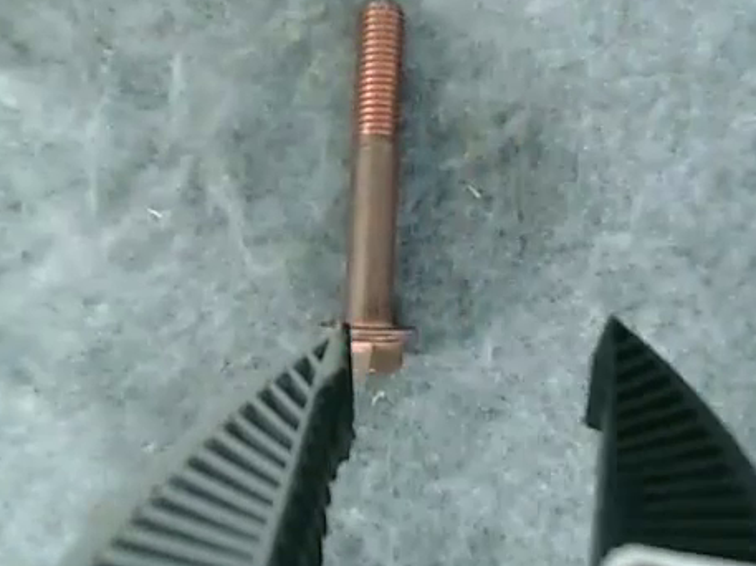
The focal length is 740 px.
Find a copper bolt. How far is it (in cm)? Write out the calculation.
Pixel: (373, 181)
Edge pixels: (372, 0), (376, 371)
Size in the image = √((376 − 372)² + (371 − 0)²) = 371 px
Real size ≈ 6.9 cm
Distance = focal length × real size / size in the image = 740 × 6.9 / 371 = 13.8 cm
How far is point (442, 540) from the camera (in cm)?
15.9
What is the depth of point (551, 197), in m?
0.149
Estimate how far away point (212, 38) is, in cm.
14.7
